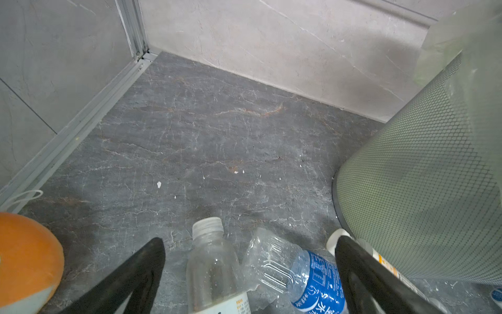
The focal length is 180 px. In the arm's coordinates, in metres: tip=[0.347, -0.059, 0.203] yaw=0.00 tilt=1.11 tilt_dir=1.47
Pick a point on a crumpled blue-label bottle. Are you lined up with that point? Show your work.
Crumpled blue-label bottle: pixel (298, 271)
Spot straight below the gripper: (224, 270)
Error right in the image ≈ 0.089 m
Error up in the image ≈ -0.001 m
Image right, in the arm's axes = (cos(yaw), sin(yaw)) = (cos(0.00), sin(0.00)) = (1.000, 0.000)
Image up, in the arm's axes = (-sin(yaw), cos(yaw)) = (0.000, 1.000)
Move = error right × image right + error up × image up = 0.089 × (1.000, 0.000) + (-0.001) × (0.000, 1.000) = (0.089, -0.001) m
Target = tip + move = (0.347, -0.059) + (0.089, -0.001) = (0.436, -0.060) m
Length of the move = √(0.089² + (-0.001)²) = 0.089 m
Lined up (within 0.02 m)? 0.089 ≥ 0.02, so no
